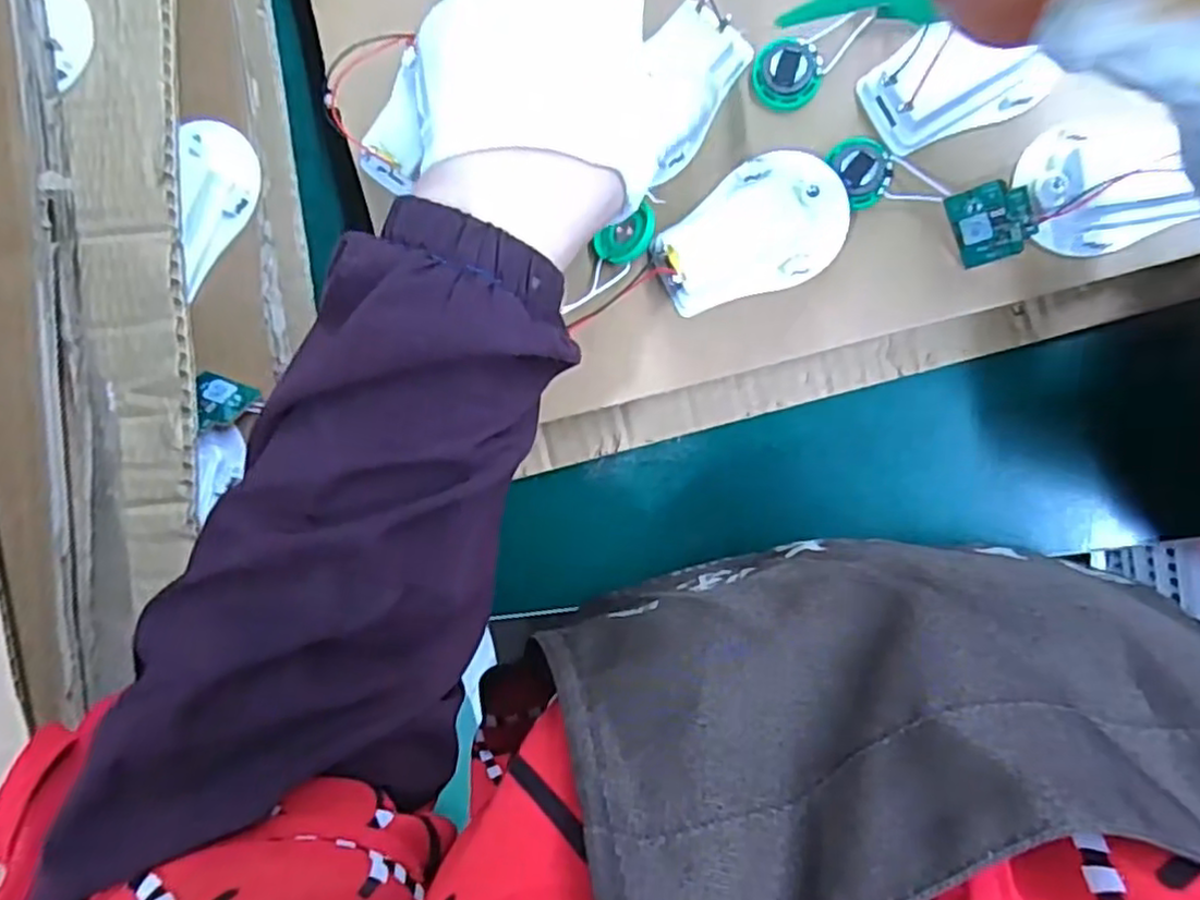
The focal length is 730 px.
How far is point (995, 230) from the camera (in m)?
0.282
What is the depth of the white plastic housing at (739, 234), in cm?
29.8
